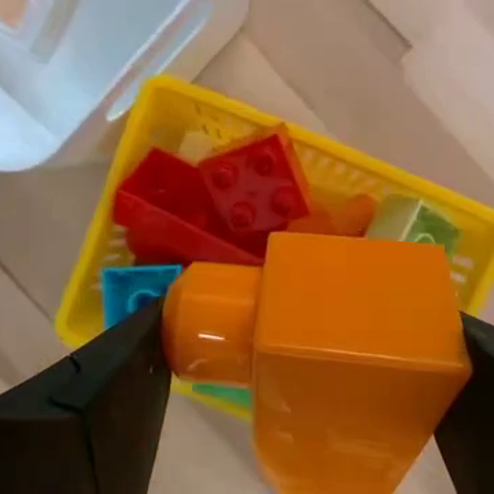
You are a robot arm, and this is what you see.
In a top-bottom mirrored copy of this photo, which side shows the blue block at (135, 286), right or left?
left
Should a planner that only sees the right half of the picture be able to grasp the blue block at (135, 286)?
no
